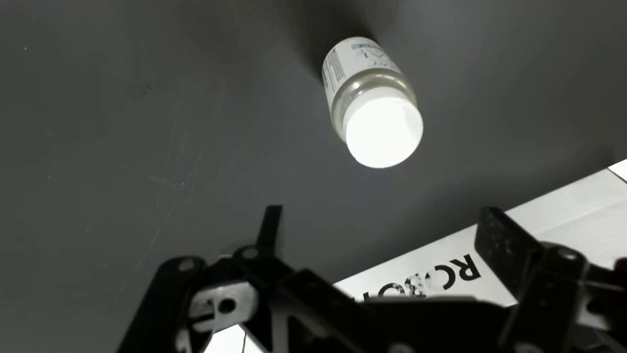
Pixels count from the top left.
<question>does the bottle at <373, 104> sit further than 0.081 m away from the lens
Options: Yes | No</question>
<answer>Yes</answer>
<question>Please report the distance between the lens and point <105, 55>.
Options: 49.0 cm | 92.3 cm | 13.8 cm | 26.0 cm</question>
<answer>26.0 cm</answer>
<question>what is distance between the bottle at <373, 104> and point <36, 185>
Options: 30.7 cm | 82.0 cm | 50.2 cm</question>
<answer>30.7 cm</answer>
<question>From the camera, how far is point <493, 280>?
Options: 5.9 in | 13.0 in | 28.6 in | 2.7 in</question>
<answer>13.0 in</answer>
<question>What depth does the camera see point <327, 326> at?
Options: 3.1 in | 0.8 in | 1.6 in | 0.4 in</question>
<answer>3.1 in</answer>
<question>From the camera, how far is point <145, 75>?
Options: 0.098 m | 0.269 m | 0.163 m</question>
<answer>0.269 m</answer>
